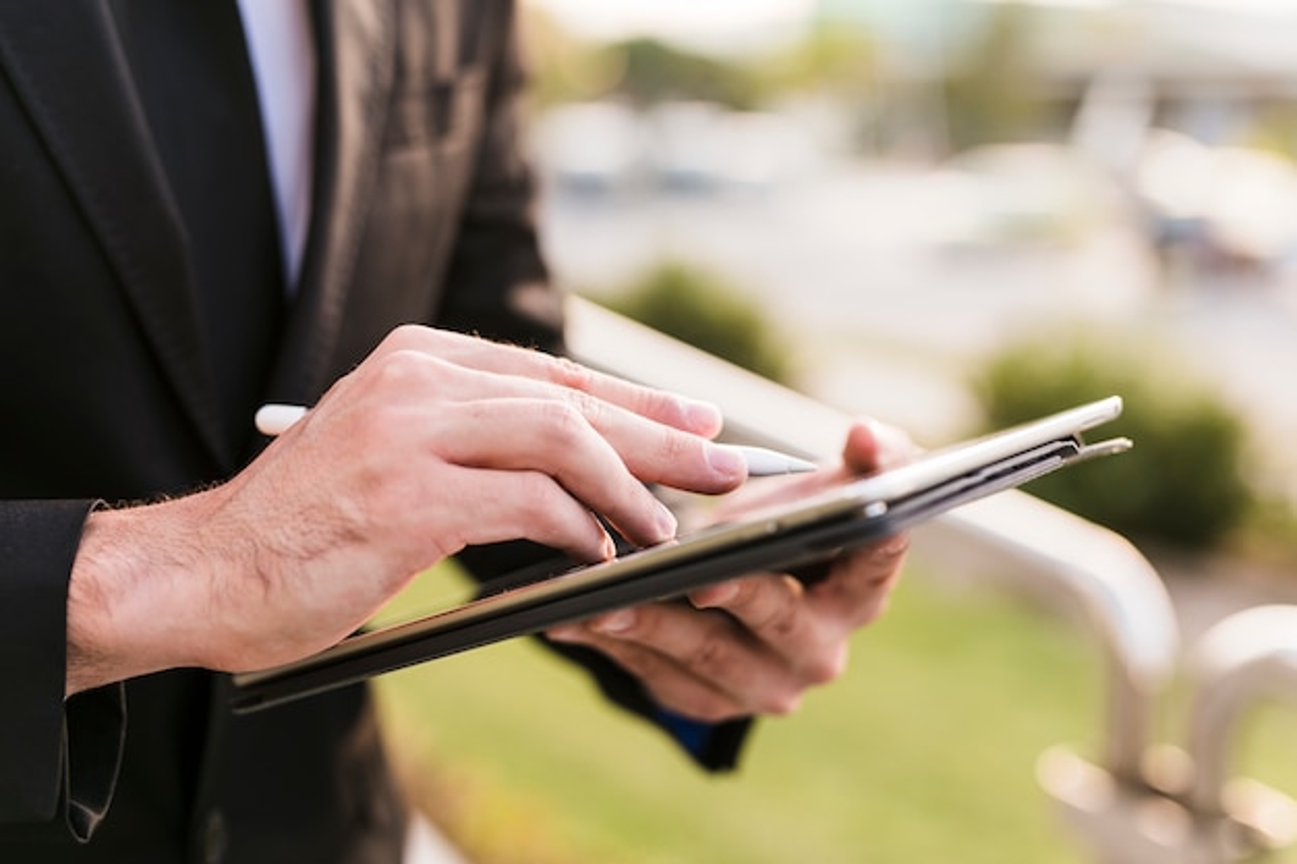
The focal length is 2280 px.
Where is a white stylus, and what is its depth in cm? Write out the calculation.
Pixel: (751, 454)
Opposite edges: (257, 417), (817, 467)
Apparent size = sqrt((817 - 257)**2 + (467 - 417)**2) = 562 px
Physical size ~ 17.0 cm
Depth = focal length * physical size / apparent size = 2280 * 17.0 / 562 = 69.0 cm
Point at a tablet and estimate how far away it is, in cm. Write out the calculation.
Pixel: (705, 552)
Opposite edges: (233, 701), (1128, 440)
Apparent size = sqrt((1128 - 233)**2 + (701 - 440)**2) = 932 px
Physical size ~ 24.6 cm
Depth = focal length * physical size / apparent size = 2280 * 24.6 / 932 = 60.2 cm
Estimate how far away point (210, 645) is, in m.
0.62
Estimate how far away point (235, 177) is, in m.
0.86
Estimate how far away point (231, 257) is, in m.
0.86
